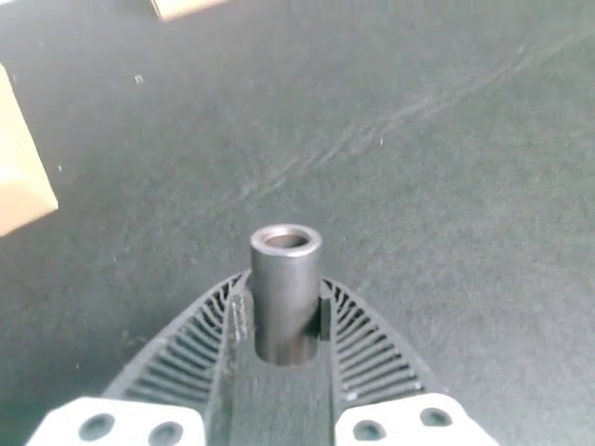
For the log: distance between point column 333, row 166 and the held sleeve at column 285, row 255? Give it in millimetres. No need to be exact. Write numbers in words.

one hundred sixty-six millimetres

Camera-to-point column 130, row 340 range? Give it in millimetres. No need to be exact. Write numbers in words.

two hundred twenty-five millimetres

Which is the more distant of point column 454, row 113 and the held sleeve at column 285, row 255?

point column 454, row 113

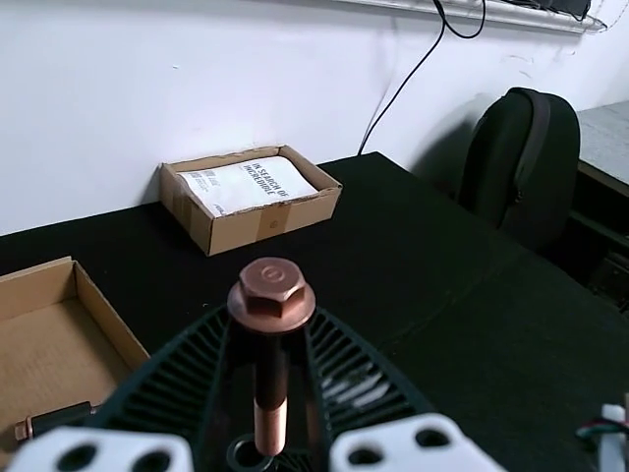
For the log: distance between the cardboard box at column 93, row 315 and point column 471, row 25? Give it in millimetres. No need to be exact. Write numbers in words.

six hundred ninety-nine millimetres

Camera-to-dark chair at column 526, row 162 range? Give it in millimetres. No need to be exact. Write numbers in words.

eight hundred fifty-eight millimetres

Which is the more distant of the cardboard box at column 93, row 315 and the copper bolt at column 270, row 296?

the cardboard box

